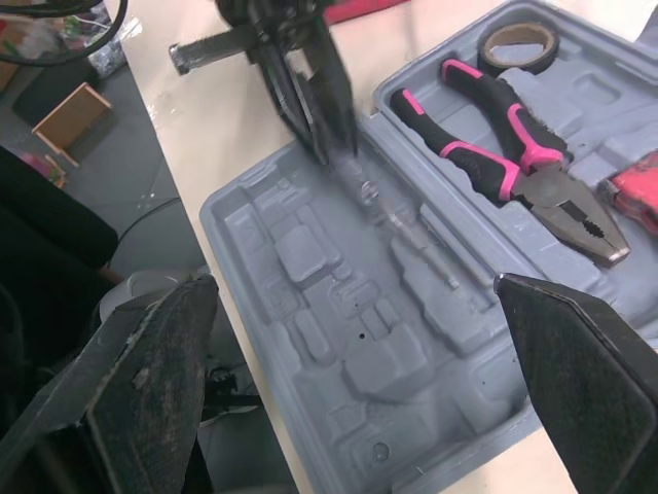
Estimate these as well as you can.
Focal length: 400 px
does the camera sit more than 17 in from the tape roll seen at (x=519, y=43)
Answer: No
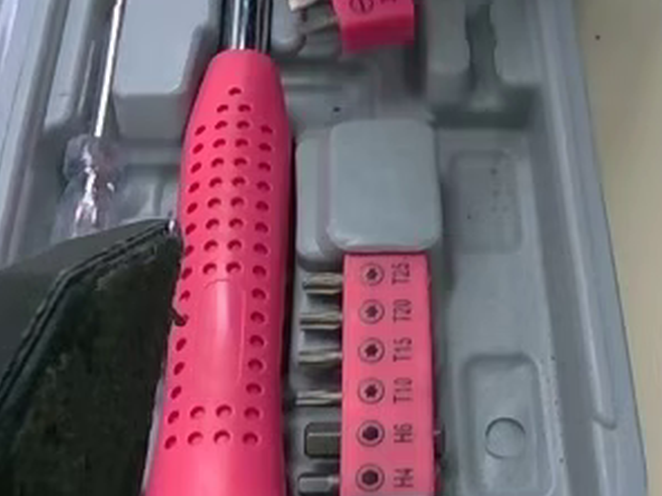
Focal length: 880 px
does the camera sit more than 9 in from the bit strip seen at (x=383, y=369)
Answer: No
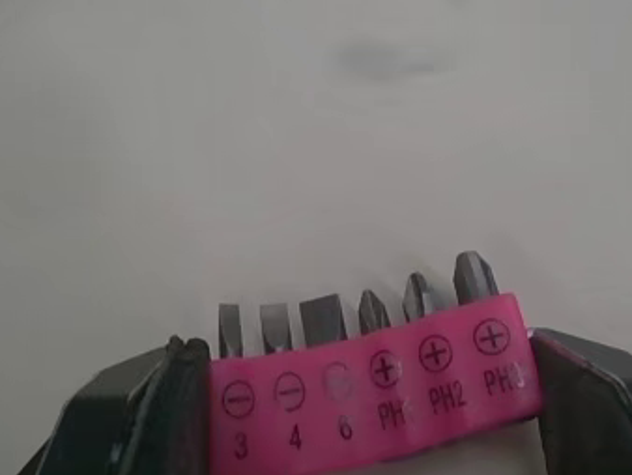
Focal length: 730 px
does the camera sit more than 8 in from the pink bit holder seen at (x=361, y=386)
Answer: No
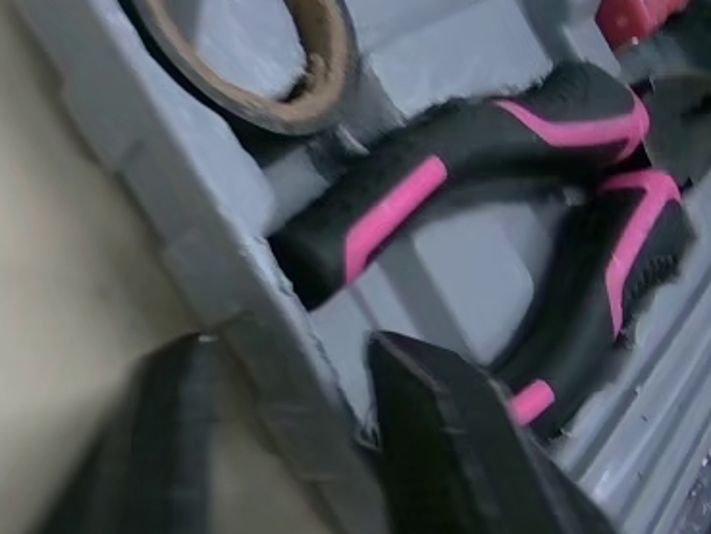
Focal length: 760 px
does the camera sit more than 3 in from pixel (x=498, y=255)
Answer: Yes
